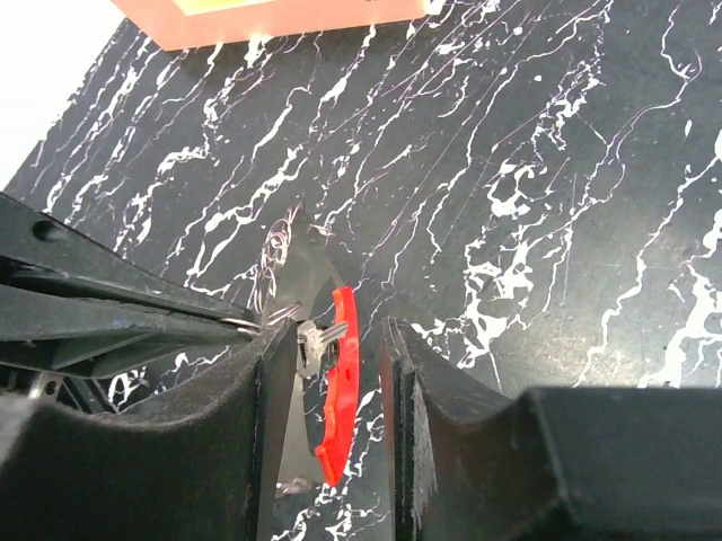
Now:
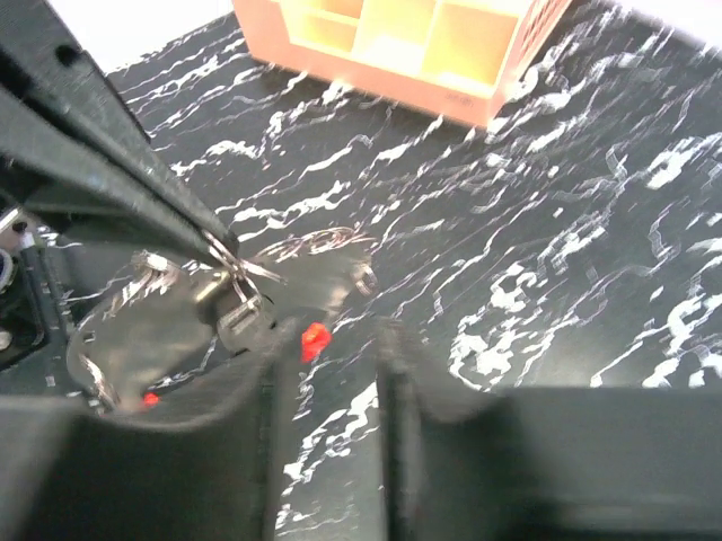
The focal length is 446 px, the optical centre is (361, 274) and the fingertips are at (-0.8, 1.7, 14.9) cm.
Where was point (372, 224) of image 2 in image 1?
[340, 179]
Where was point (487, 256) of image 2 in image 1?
[472, 165]
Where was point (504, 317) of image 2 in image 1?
[510, 229]
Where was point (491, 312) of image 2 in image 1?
[493, 230]
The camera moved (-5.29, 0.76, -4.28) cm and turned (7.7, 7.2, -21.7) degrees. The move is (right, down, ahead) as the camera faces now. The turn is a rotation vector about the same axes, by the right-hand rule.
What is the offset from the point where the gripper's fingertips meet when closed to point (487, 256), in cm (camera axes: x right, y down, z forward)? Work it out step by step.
Same point in image 1: (472, 165)
Lens distortion: small
Corrected for the turn = (472, 165) rotated by (-7.7, -7.2, 21.7) degrees = (434, 264)
Parallax in x = 434 - 487 = -53 px
Pixels from centre = 434 - 361 = 73 px
Depth = (focal length · move right - pixels from centre · move ahead) / parallax = (446 · (-5.29) - 73 · (-4.28)) / (-53) = (-2359.34 - (-312.44)) / (-53) = -2046.9 / (-53) = 38.6 cm
Right of the camera = (x - centre x) · depth / focal length = (487 - 361) · 38.6 / 446 = 10.9 cm
Down from the camera = (y - centre y) · depth / focal length = (256 - 274) · 38.6 / 446 = -1.6 cm
Offset = (right, down, depth) - fingertips = (10.9, -1.6, 38.6) - (-0.8, 1.7, 14.9) = (11.7, -3.3, 23.7) cm
Between the fingers? no
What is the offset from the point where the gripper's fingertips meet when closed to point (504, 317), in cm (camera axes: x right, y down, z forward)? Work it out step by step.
Same point in image 1: (510, 229)
Lens distortion: small
Corrected for the turn = (510, 229) rotated by (-7.7, -7.2, 21.7) degrees = (446, 334)
Parallax in x = 446 - 504 = -58 px
Pixels from centre = 446 - 361 = 85 px
Depth = (focal length · move right - pixels from centre · move ahead) / parallax = (446 · (-5.29) - 85 · (-4.28)) / (-58) = (-2359.34 - (-363.8)) / (-58) = -1995.54 / (-58) = 34.4 cm
Right of the camera = (x - centre x) · depth / focal length = (504 - 361) · 34.4 / 446 = 11.0 cm
Down from the camera = (y - centre y) · depth / focal length = (317 - 274) · 34.4 / 446 = 3.3 cm
Offset = (right, down, depth) - fingertips = (11.0, 3.3, 34.4) - (-0.8, 1.7, 14.9) = (11.8, 1.6, 19.5) cm
Between the fingers? no
